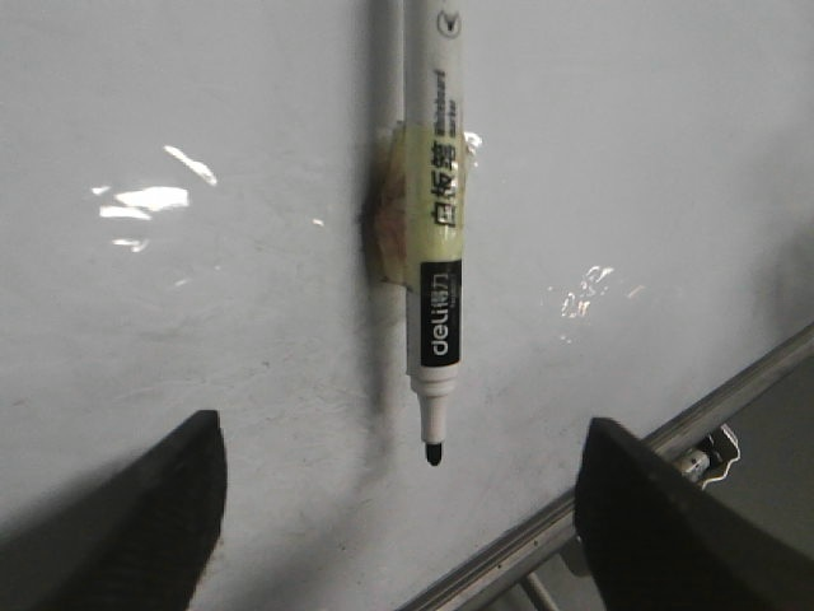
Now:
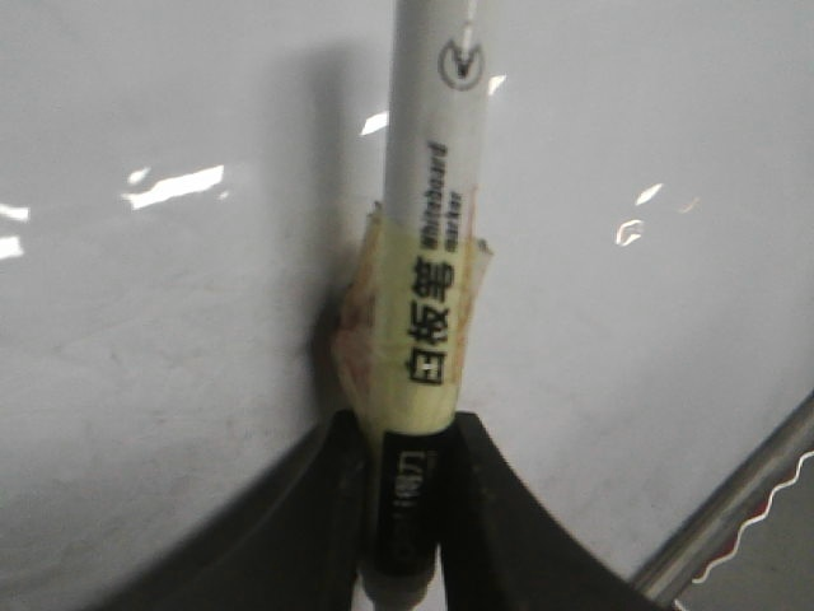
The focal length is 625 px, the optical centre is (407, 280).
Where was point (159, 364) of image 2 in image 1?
[265, 209]
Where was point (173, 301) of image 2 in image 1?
[282, 168]
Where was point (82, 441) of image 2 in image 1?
[210, 245]
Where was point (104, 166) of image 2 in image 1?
[261, 68]
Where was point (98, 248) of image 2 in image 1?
[246, 120]
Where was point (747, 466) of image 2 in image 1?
[656, 441]
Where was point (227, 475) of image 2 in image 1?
[291, 302]
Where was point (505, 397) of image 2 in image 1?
[481, 311]
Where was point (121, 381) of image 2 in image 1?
[241, 212]
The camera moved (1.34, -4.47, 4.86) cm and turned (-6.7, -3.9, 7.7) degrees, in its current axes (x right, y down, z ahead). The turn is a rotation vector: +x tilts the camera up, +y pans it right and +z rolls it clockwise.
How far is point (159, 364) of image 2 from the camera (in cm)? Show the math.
Same point in image 1: (265, 209)
Lens distortion: small
Corrected for the turn = (265, 209) rotated by (6.7, 3.9, -7.7) degrees = (294, 152)
Parallax in y = 152 − 364 = -212 px
Pixels from centre = 152 − 280 = -128 px
Depth = (focal length × move down − pixels from centre × move ahead) ÷ parallax = (625 × (-4.47) − (-128) × 4.86) ÷ (-212) = (-2793.75 − (-622.08)) ÷ (-212) = -2171.67 ÷ (-212) = 10.2 cm
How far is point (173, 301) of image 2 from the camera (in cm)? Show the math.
Same point in image 1: (282, 168)
Lens distortion: small
Corrected for the turn = (282, 168) rotated by (6.7, 3.9, -7.7) degrees = (304, 108)
Parallax in y = 108 − 301 = -193 px
Pixels from centre = 108 − 280 = -172 px
Depth = (focal length × move down − pixels from centre × move ahead) ÷ parallax = (625 × (-4.47) − (-172) × 4.86) ÷ (-193) = (-2793.75 − (-835.92)) ÷ (-193) = -1957.83 ÷ (-193) = 10.1 cm
